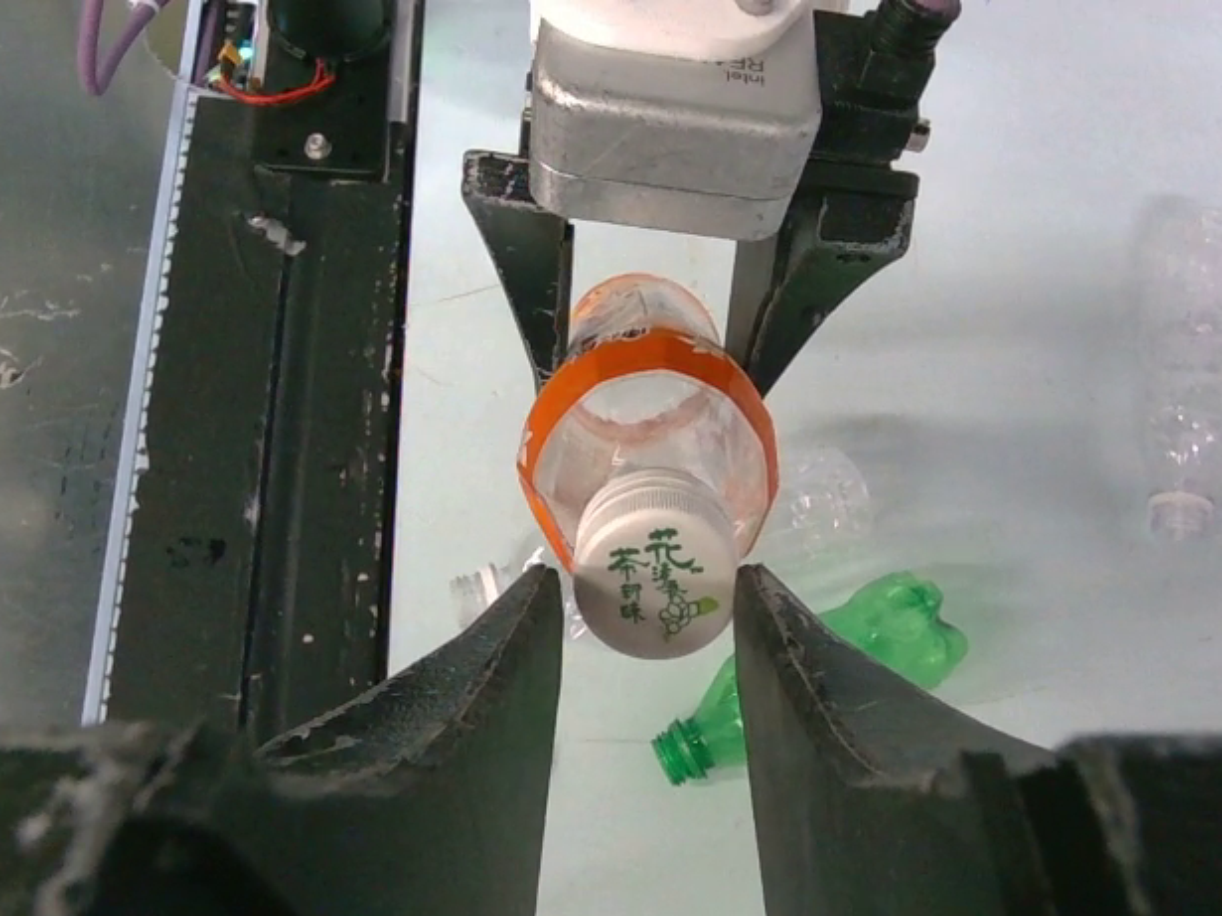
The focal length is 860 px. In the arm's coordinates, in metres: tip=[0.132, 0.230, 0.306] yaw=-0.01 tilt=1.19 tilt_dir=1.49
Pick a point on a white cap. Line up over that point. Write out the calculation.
White cap: pixel (656, 557)
Where the gripper would land: (644, 580)
Offset right in the image ~ 0.001 m
Offset up in the image ~ 0.003 m
Image right, in the arm's axes = (cos(yaw), sin(yaw)) = (cos(-0.01), sin(-0.01)) = (1.000, -0.010)
Image up, in the arm's axes = (-sin(yaw), cos(yaw)) = (0.010, 1.000)
Move = offset right * image right + offset up * image up = 0.001 * (1.000, -0.010) + 0.003 * (0.010, 1.000) = (0.001, 0.003) m
New position = tip + move = (0.132, 0.230) + (0.001, 0.003) = (0.133, 0.233) m
Distance to move = sqrt(0.001**2 + 0.003**2) = 0.003 m
Lined up before the move (within 0.02 m)? 0.003 < 0.02, so yes
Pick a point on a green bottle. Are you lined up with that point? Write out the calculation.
Green bottle: pixel (885, 620)
Where the gripper would land: (644, 580)
Offset right in the image ~ 0.156 m
Offset up in the image ~ 0.030 m (measured in the arm's xy plane; from this camera angle, the point appears below the landing spot)
Image right, in the arm's axes = (cos(yaw), sin(yaw)) = (cos(-0.01), sin(-0.01)) = (1.000, -0.010)
Image up, in the arm's axes = (-sin(yaw), cos(yaw)) = (0.010, 1.000)
Move = offset right * image right + offset up * image up = 0.156 * (1.000, -0.010) + 0.030 * (0.010, 1.000) = (0.156, 0.028) m
New position = tip + move = (0.132, 0.230) + (0.156, 0.028) = (0.288, 0.258) m
Distance to move = sqrt(0.156**2 + 0.028**2) = 0.158 m
Lined up (within 0.02 m)? 0.158 >= 0.02, so no
